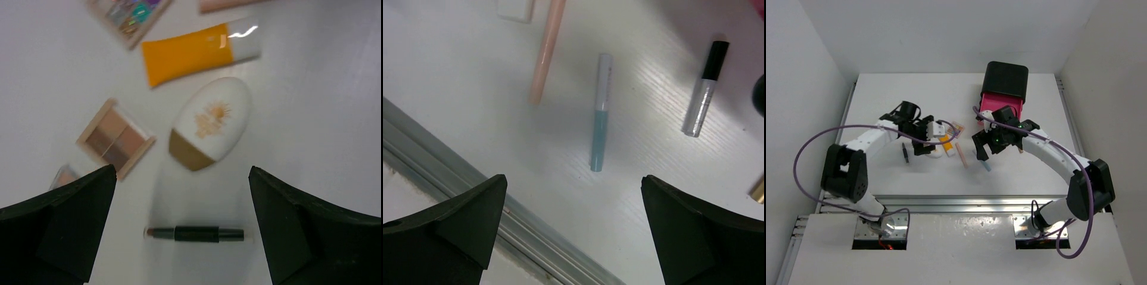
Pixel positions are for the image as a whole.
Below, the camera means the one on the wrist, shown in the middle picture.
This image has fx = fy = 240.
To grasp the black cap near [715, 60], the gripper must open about 0.5in.
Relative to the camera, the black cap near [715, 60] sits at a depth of 8.3in.
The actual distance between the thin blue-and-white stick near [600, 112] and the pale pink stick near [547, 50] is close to 3.3in.
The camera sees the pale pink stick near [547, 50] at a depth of 9.4in.
